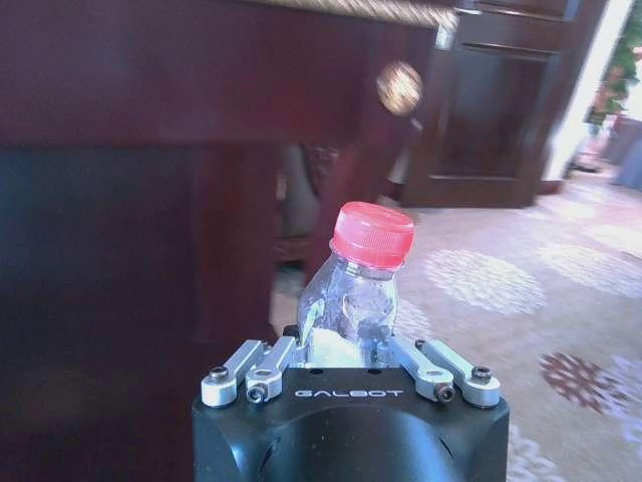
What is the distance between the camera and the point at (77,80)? 26.9 centimeters
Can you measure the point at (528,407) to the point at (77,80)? 110.5 centimeters
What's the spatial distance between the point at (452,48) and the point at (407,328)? 133.1 centimeters
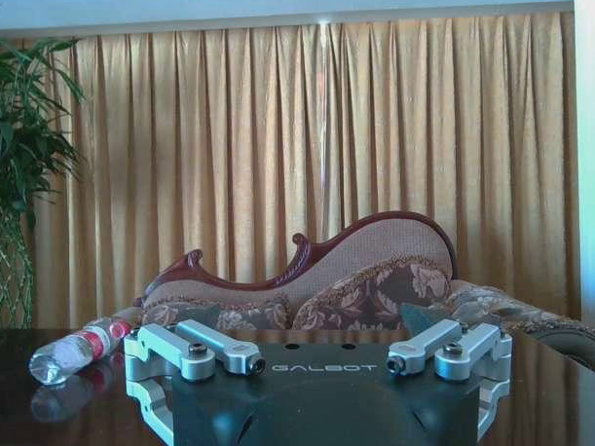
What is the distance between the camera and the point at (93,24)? 242.2 centimeters
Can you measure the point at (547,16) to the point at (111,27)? 289.4 centimeters
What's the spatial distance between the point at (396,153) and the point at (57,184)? 234.8 centimeters
